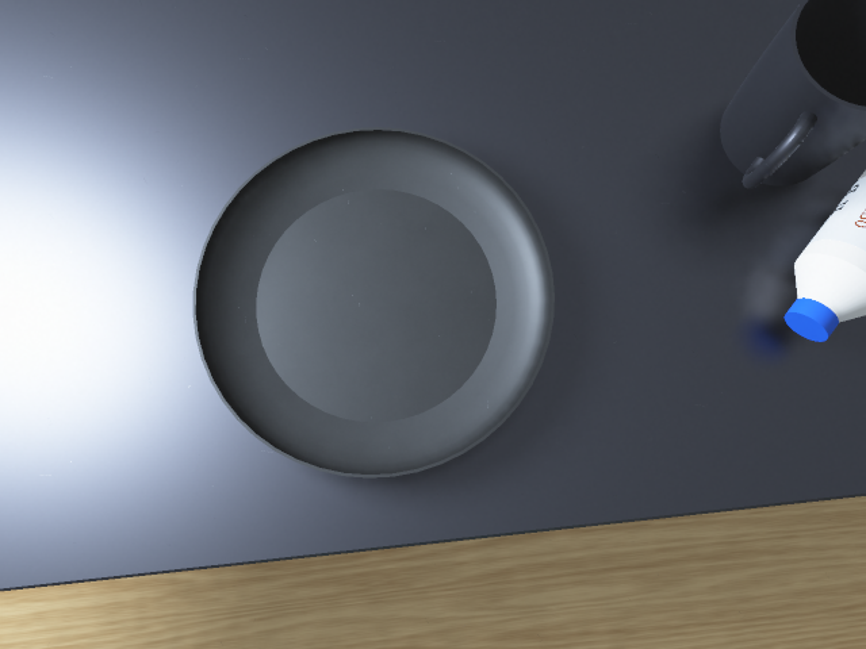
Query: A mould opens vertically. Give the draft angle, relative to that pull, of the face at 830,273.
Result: Approx. 43 deg
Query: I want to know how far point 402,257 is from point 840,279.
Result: Approx. 292mm
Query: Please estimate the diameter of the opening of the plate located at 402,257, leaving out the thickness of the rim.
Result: Approx. 242mm
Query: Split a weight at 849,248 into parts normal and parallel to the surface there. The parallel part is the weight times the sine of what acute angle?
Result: Approx. 30 deg
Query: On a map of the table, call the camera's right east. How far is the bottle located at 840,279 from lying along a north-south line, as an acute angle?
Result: Approx. 39 deg
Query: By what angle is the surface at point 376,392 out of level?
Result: Approx. 0 deg
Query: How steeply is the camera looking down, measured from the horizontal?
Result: Approx. 78 deg
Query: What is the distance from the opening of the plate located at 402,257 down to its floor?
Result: Approx. 24mm
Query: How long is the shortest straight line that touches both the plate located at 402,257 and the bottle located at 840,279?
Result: Approx. 156mm
